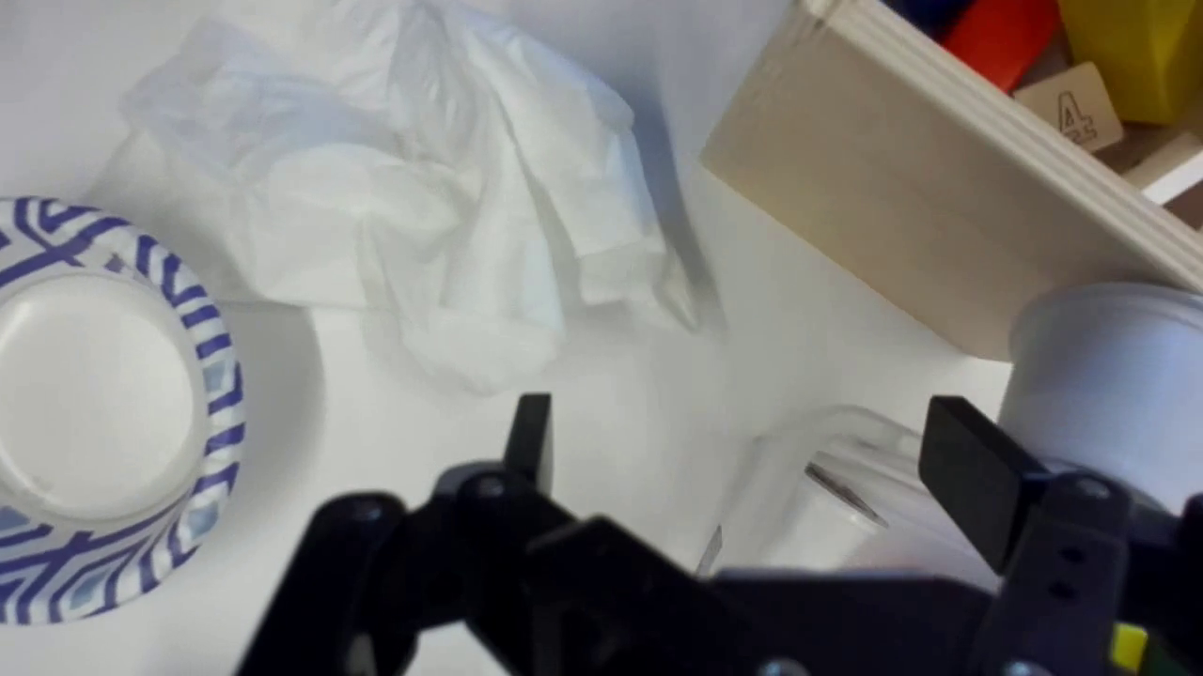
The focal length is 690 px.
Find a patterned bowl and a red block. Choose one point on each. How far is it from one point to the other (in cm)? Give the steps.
Patterned bowl: at (123, 428), depth ≈ 27.6 cm
Red block: at (1000, 36), depth ≈ 25.4 cm
Offset in the image plane ≈ 36.9 cm
Depth offset = 27.6 - 25.4 = 2.2 cm
Distance = √(offset in the image plane² + depth offset²) = √(36.9² + 2.2²) = 37.0 cm
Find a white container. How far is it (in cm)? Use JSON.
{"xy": [1104, 391], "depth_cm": 15.4}
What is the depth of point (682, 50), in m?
0.278
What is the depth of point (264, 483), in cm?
28.3
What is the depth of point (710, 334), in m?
0.284
